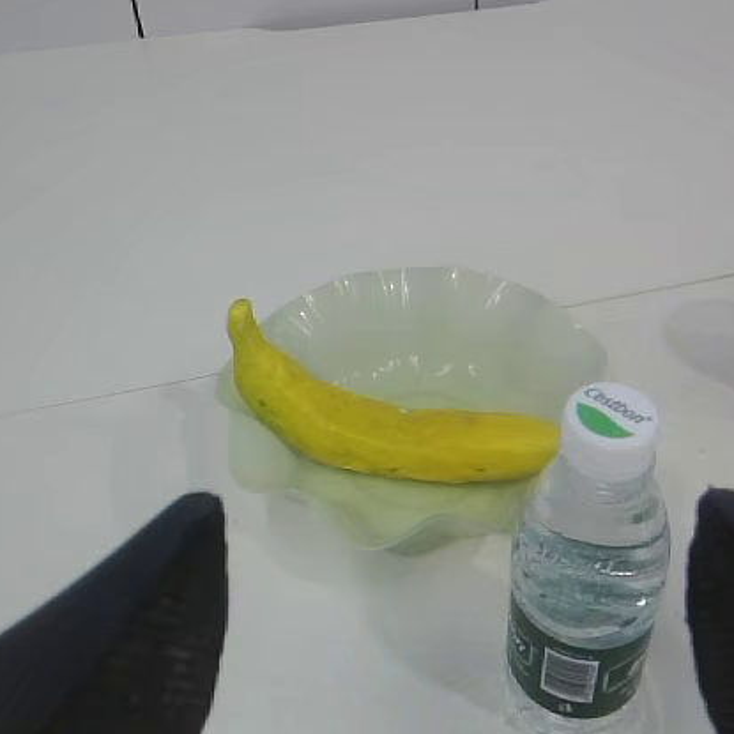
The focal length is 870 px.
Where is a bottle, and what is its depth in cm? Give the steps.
Location: (586, 584)
Edges: (517, 532), (668, 570)
Size in pixels = sqrt((668 - 517)**2 + (570 - 532)**2) = 156 px
Physical size ~ 5.7 cm
Distance from the camera = focal length * physical size / size in pixels = 870 * 5.7 / 156 = 31.8 cm
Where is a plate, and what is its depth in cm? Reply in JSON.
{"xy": [407, 317], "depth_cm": 55.8}
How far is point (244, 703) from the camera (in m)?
0.40
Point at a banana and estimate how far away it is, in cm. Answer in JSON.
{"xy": [377, 430], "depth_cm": 48.0}
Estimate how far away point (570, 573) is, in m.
0.31
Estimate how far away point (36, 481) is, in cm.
49.6
